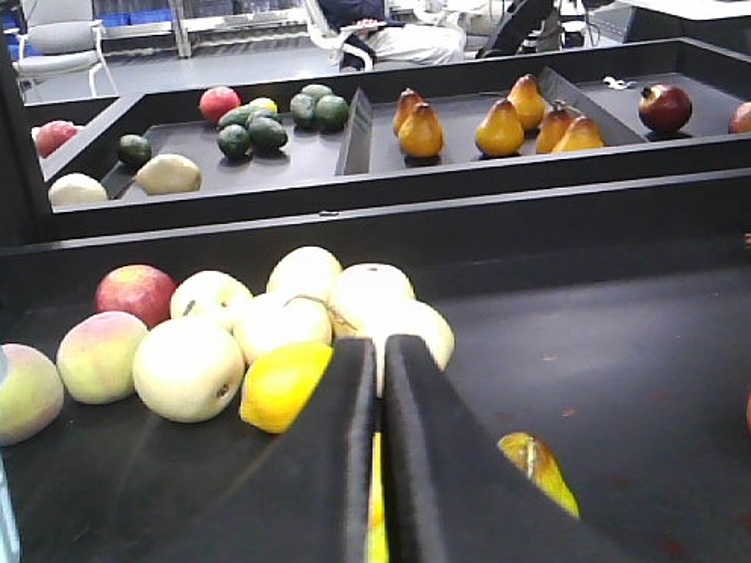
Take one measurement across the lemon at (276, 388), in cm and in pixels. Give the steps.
Real span ≈ 6.9 cm
Endpoints: (256, 425), (301, 343)
Span in pixels = √((301 - 256)² + (425 - 343)²) = 94 px
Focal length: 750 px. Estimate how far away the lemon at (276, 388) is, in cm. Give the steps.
Depth = focal length × real span / span in pixels = 750 × 6.9 / 94 = 55.1 cm
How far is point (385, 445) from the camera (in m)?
0.108
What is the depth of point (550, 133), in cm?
107.6
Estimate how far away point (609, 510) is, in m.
0.479
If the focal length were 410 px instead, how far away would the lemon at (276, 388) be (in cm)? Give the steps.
Depth = focal length × real span / span in pixels = 410 × 6.9 / 94 = 30.1 cm
